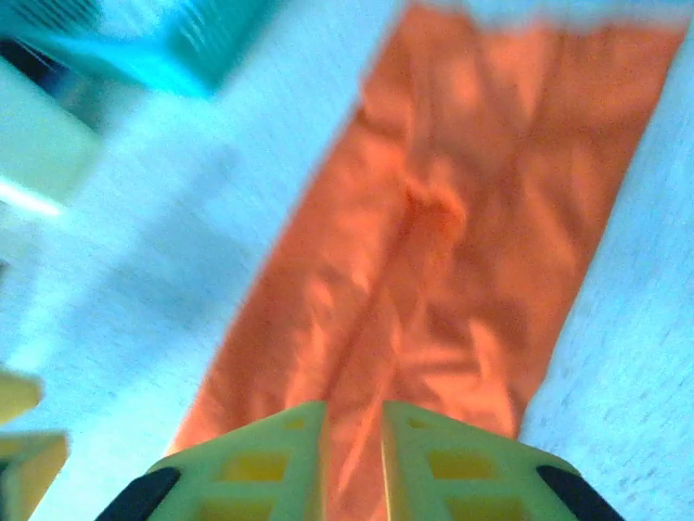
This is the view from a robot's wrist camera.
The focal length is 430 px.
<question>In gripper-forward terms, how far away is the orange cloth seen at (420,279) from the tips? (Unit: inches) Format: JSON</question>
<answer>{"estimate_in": 8.2}</answer>
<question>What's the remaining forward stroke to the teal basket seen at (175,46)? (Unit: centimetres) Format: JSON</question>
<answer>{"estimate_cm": 37.8}</answer>
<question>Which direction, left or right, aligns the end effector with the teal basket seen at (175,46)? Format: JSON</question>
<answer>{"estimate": "left"}</answer>
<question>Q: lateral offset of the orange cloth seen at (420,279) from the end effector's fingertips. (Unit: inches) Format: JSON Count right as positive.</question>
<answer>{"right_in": 2.0}</answer>
